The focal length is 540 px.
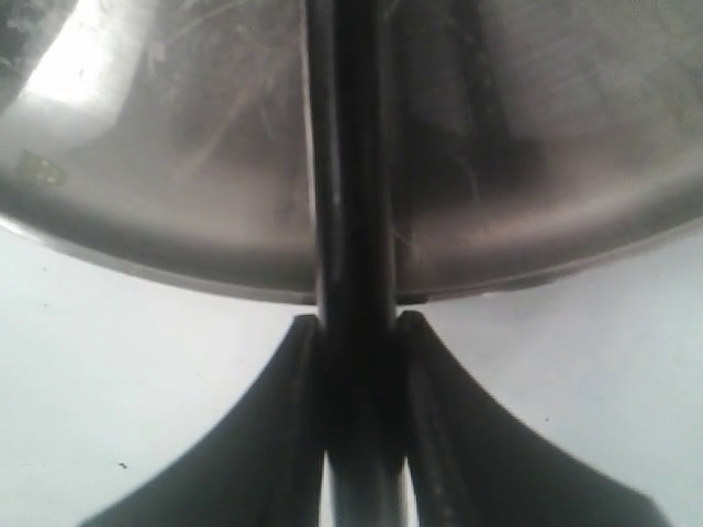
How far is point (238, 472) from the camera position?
0.222 ft

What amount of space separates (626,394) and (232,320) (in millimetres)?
112

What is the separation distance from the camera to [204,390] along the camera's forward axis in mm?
168

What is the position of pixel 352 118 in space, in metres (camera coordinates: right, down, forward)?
(0.000, -0.023, 0.104)

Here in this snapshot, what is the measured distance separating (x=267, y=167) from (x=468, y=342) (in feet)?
0.23

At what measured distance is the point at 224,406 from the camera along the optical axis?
17.0 centimetres

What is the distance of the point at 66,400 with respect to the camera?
6.90 inches

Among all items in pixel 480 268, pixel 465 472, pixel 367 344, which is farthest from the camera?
pixel 480 268

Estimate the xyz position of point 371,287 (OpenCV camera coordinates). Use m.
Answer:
(0.004, 0.009, 0.107)

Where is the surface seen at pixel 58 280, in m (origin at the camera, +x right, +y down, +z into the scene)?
(-0.081, 0.011, 0.152)

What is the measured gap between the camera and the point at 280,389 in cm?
8.6

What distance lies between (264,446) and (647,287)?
108 millimetres

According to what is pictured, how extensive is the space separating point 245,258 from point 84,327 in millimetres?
59

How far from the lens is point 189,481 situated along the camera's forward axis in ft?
0.21

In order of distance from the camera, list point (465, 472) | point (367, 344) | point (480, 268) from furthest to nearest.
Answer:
point (480, 268) → point (367, 344) → point (465, 472)

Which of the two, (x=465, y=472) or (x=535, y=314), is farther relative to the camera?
(x=535, y=314)

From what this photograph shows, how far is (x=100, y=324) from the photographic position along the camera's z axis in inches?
6.23

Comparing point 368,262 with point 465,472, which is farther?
point 368,262

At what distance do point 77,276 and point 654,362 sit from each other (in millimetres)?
158

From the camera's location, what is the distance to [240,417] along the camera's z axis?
0.08 metres

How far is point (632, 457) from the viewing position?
0.16 meters

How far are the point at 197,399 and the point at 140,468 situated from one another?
41 mm

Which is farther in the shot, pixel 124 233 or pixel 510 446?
pixel 124 233
